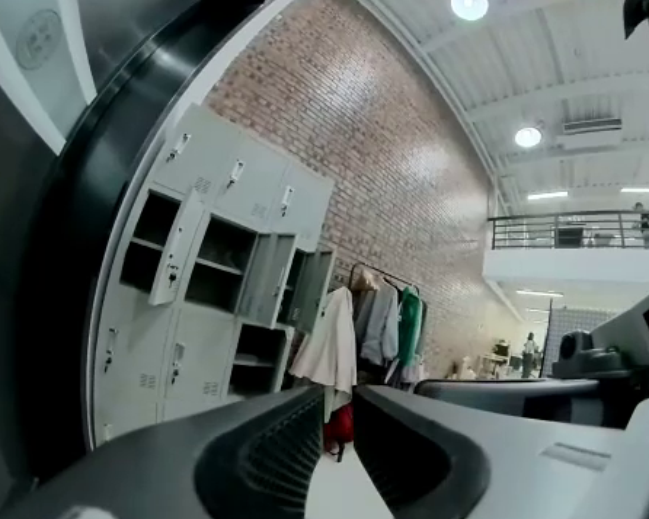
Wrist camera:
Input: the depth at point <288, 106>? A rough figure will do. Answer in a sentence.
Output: The estimated depth of point <288, 106> from the camera is 5 ft.
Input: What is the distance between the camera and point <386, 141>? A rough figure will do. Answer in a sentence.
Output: The z-distance from the camera to point <386, 141> is 8 ft.
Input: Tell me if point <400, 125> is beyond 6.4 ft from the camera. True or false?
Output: True.
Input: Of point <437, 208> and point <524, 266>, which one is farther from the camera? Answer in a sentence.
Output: Between point <524, 266> and point <437, 208>, the greater distance from the camera belongs to point <524, 266>.
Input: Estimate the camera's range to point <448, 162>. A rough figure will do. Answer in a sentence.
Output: The estimated depth of point <448, 162> from the camera is 11 ft.
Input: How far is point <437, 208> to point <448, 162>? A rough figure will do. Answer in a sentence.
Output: Measured point to point, point <437, 208> and point <448, 162> are 4 ft apart.
